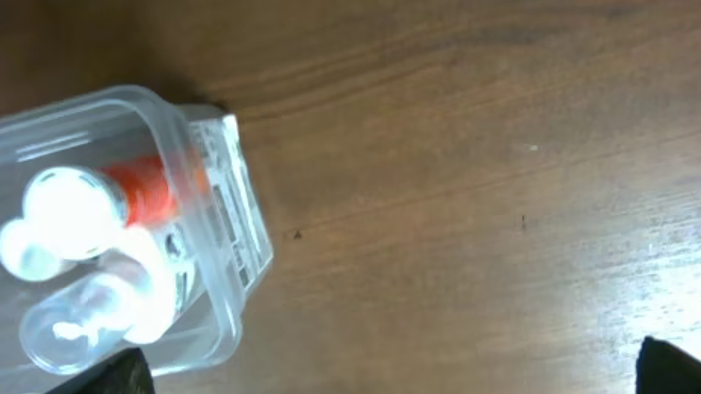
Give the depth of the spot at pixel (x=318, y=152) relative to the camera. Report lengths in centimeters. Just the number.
30.5
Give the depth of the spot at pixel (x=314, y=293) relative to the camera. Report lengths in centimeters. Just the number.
32.7
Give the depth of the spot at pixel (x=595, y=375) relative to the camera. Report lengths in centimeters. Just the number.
30.9
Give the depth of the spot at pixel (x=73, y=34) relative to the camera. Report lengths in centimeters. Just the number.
31.3
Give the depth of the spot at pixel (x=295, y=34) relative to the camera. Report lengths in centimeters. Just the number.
29.1
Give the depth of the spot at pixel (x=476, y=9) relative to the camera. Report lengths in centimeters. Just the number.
27.2
